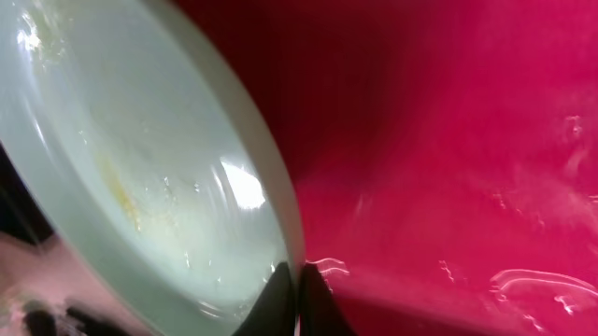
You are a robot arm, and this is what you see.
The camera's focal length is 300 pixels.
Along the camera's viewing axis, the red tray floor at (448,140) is 0.092 metres out.
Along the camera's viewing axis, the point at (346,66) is 0.098 metres out.
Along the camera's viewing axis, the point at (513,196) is 0.090 metres out.
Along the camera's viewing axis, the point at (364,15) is 0.089 metres out.
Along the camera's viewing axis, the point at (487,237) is 0.099 metres out.
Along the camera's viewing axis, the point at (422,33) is 0.084 metres out.
